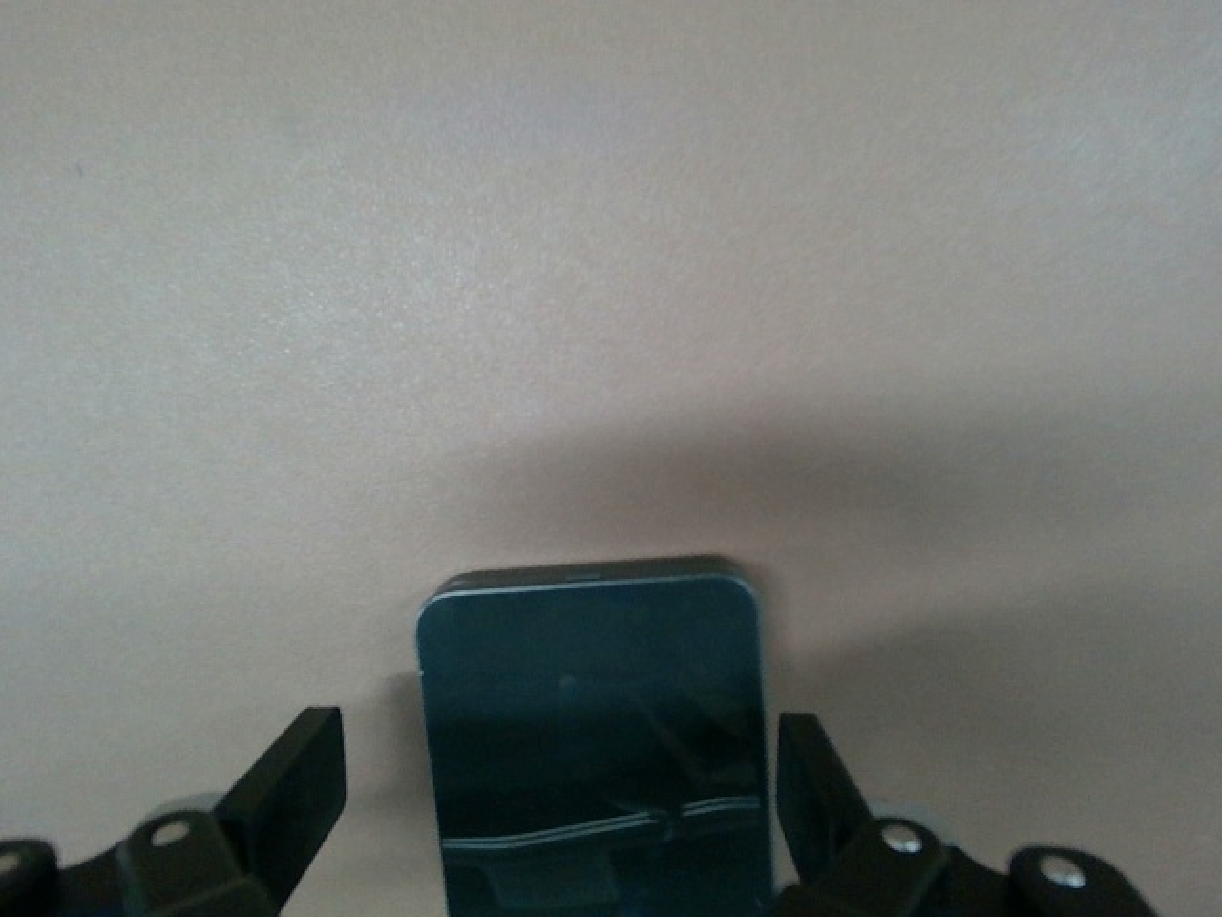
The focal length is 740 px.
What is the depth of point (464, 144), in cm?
16.2
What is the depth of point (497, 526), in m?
0.168
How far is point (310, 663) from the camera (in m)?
0.172
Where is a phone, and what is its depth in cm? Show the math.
Location: (596, 688)
Endpoints: (429, 754), (765, 734)
Size in the image = sqrt((765 - 429)**2 + (754 - 734)**2) = 337 px
Physical size ~ 7.1 cm
Distance = focal length * physical size / size in the image = 740 * 7.1 / 337 = 15.6 cm
